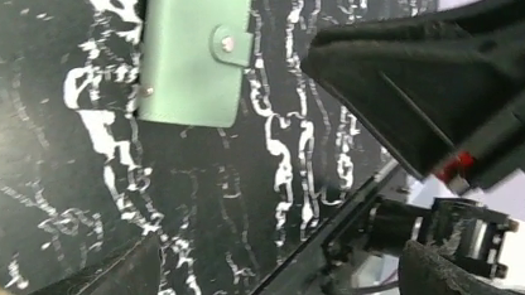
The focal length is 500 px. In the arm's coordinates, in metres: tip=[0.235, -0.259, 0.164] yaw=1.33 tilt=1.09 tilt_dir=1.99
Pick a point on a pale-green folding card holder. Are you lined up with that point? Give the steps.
Pale-green folding card holder: at (197, 40)
Spot straight below the gripper: (13, 170)
Error right in the image ≈ 0.109 m
Error up in the image ≈ 0.056 m
Image right, in the arm's axes = (cos(yaw), sin(yaw)) = (cos(1.33), sin(1.33)) = (0.238, 0.971)
Image up, in the arm's axes = (-sin(yaw), cos(yaw)) = (-0.971, 0.238)
Move = error right × image right + error up × image up = 0.109 × (0.238, 0.971) + 0.056 × (-0.971, 0.238) = (-0.028, 0.119) m
Goal = tip + move = (0.235, -0.259) + (-0.028, 0.119) = (0.207, -0.140) m
Length of the move = √((-0.028)² + 0.119²) = 0.122 m
Lined up (within 0.02 m)? 0.122 ≥ 0.02, so no
